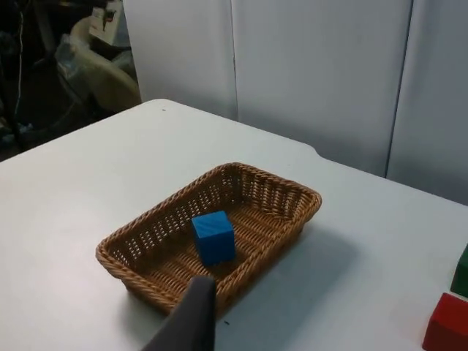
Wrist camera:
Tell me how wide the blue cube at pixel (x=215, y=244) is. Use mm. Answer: About 55 millimeters.
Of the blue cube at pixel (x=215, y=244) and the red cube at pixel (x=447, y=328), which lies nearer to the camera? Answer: The red cube is in front.
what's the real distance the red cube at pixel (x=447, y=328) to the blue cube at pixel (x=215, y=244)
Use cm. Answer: Roughly 29.6 centimeters in a straight line.
